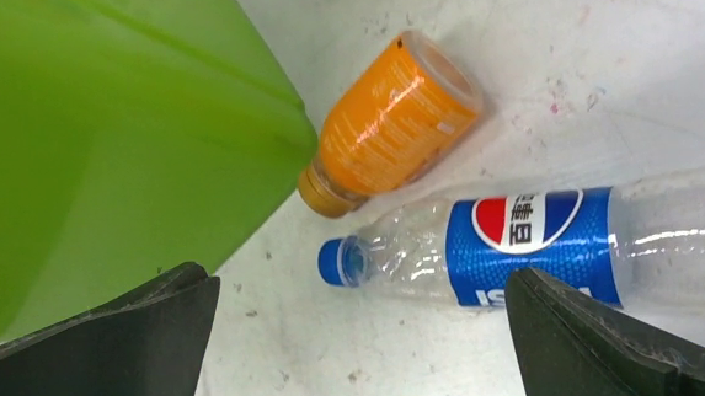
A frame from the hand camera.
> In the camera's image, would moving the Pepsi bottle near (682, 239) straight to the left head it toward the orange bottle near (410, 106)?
yes
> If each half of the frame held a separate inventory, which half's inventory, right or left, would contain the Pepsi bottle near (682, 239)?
right
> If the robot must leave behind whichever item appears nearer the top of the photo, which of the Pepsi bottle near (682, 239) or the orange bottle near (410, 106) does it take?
the Pepsi bottle
